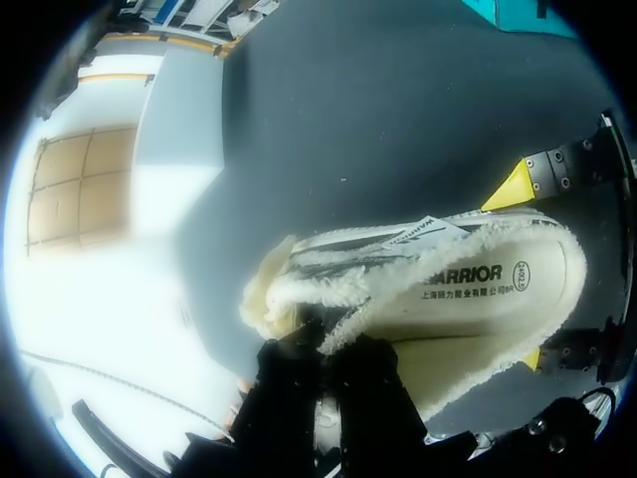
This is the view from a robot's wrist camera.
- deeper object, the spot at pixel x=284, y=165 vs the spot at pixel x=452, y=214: The spot at pixel x=284, y=165.
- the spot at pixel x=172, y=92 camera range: 22 cm.
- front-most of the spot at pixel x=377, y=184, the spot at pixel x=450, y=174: The spot at pixel x=450, y=174.
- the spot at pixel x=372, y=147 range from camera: 16 cm.
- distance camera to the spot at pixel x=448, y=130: 12 cm.
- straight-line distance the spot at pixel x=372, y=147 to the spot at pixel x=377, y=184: 3 cm.
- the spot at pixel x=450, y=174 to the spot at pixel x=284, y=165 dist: 17 cm.
